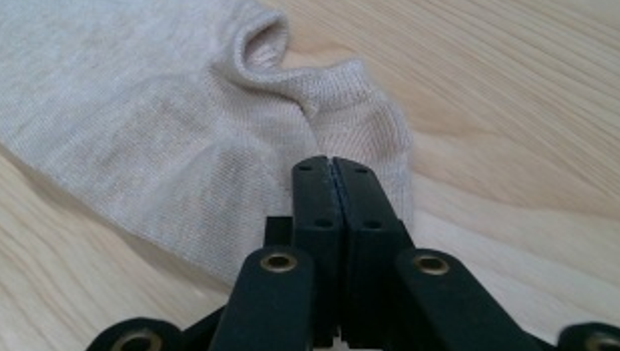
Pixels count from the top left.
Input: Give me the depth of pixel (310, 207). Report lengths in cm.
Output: 8.0 centimetres
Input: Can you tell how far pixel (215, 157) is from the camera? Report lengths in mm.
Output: 98 millimetres
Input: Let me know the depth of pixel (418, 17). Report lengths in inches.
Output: 6.2 inches
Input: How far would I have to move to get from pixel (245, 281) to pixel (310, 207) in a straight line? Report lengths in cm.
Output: 2.1 centimetres
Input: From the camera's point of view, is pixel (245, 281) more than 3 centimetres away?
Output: Yep
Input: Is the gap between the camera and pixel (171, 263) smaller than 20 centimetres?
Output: Yep
